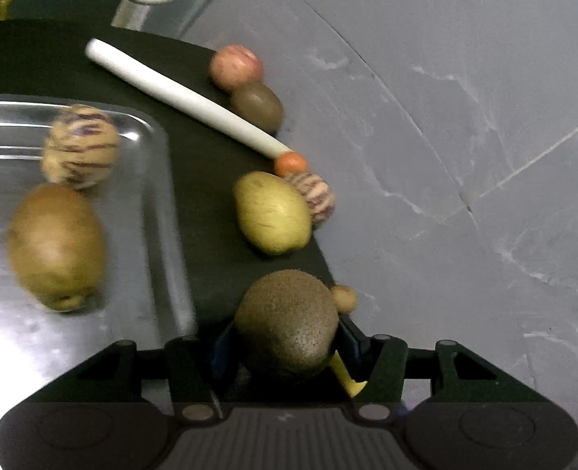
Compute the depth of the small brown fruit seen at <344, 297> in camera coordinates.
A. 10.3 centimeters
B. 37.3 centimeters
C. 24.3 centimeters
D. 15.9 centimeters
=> C. 24.3 centimeters
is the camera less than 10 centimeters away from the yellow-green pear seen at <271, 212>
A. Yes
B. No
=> B. No
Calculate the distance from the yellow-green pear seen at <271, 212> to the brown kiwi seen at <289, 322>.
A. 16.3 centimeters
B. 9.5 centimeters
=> B. 9.5 centimeters
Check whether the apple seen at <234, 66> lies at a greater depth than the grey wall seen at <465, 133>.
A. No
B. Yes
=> B. Yes
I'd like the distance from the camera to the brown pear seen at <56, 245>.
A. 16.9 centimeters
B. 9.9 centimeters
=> B. 9.9 centimeters
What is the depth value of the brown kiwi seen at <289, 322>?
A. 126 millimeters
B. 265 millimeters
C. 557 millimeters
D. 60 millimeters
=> A. 126 millimeters
